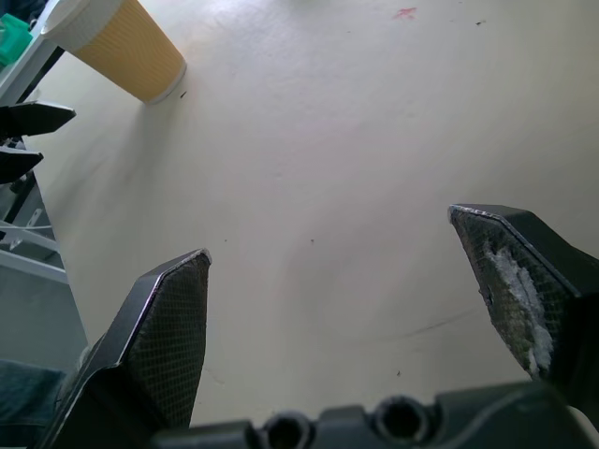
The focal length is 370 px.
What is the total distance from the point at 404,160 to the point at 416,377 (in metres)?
0.085

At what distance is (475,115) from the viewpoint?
5.80 inches

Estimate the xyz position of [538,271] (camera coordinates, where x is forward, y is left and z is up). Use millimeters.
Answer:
(64, -43, -8)

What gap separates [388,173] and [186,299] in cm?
10.3

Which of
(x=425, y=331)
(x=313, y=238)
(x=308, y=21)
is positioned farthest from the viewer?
(x=308, y=21)

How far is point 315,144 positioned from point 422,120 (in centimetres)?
5.2

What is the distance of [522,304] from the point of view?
0.070 metres

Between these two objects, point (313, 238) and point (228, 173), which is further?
point (228, 173)

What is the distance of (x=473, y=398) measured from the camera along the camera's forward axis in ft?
0.161

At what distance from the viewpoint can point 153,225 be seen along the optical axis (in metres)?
0.221

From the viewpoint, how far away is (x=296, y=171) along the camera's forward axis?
0.181m

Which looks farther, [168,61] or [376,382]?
[168,61]

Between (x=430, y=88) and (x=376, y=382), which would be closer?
(x=376, y=382)

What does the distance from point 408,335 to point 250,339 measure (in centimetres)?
6.3

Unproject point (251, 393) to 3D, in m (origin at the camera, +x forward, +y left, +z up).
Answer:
(0.137, 0.017, -0.063)

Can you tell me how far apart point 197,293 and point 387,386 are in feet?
0.222

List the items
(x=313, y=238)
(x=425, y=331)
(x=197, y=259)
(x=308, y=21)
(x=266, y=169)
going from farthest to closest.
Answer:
(x=308, y=21), (x=266, y=169), (x=313, y=238), (x=425, y=331), (x=197, y=259)

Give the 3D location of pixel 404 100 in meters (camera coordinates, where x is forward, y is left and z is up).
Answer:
(0.168, -0.050, 0.057)

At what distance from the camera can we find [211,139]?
0.766 feet

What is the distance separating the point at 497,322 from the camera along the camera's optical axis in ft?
0.266

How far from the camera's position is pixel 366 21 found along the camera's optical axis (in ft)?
0.697

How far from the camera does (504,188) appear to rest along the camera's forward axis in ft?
0.420

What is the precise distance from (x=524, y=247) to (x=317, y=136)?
13.1 centimetres
